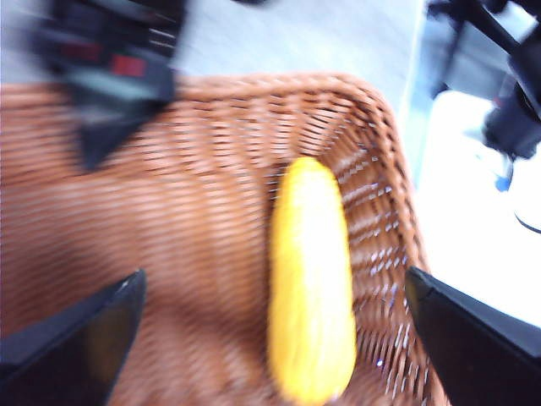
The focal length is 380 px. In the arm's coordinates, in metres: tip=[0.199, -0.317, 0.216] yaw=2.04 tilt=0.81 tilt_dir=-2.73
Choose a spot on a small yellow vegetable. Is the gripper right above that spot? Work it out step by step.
Small yellow vegetable: at (312, 288)
Spot straight below the gripper: (263, 344)
Offset right in the image ≈ 0.029 m
Offset up in the image ≈ 0.024 m
Image right, in the arm's axes = (cos(yaw), sin(yaw)) = (cos(2.04), sin(2.04)) = (-0.452, 0.892)
Image up, in the arm's axes = (-sin(yaw), cos(yaw)) = (-0.892, -0.452)
Move = offset right * image right + offset up * image up = 0.029 * (-0.452, 0.892) + 0.024 * (-0.892, -0.452) = (-0.035, 0.015) m
Target = tip + move = (0.199, -0.317) + (-0.035, 0.015) = (0.164, -0.302) m
Length of the move = sqrt((-0.035)^2 + 0.015^2) = 0.038 m
Lined up (within 0.02 m)? 0.038 >= 0.02, so no
